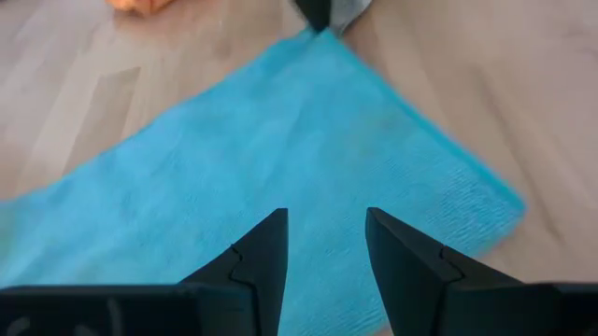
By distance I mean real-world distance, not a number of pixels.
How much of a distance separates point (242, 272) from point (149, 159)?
18.8 centimetres

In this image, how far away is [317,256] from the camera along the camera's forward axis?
0.154 metres

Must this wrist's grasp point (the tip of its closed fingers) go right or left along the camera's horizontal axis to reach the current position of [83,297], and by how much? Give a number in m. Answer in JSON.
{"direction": "left", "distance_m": 0.035}

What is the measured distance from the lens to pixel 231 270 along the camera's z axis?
6.3 centimetres

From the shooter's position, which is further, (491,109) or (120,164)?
(120,164)

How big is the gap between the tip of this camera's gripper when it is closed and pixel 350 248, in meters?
0.049

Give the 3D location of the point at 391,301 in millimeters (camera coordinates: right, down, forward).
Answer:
(25, 37, 85)

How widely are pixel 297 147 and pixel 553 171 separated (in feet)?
0.439

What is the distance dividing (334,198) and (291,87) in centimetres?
9.4

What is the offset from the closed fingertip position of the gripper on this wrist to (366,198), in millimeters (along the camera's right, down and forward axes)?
(25, -4, 53)

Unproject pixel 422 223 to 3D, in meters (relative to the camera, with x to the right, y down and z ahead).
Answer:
(0.060, 0.026, 0.149)

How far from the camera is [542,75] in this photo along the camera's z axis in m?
0.172

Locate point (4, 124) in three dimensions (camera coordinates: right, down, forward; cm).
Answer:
(-29.3, -4.6, 29.5)

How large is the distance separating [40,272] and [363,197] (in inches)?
8.32

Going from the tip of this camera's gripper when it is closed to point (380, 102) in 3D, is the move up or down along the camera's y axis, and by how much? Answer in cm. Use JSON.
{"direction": "up", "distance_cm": 6.3}

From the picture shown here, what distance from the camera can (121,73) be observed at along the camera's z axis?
0.938ft

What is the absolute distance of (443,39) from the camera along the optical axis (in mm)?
204

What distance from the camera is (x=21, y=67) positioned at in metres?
0.346

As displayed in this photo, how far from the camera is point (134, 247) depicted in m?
0.185

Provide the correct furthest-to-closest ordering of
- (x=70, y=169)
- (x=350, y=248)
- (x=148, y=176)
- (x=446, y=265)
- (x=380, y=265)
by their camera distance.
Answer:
1. (x=70, y=169)
2. (x=148, y=176)
3. (x=350, y=248)
4. (x=380, y=265)
5. (x=446, y=265)

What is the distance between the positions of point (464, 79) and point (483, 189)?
2.92 inches

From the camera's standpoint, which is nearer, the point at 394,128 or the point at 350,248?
the point at 350,248

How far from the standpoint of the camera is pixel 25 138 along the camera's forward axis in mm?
274

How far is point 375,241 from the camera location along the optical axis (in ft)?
0.315

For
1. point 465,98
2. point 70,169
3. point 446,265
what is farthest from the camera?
point 70,169

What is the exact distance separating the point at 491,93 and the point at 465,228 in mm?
85

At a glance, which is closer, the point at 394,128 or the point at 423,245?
the point at 423,245
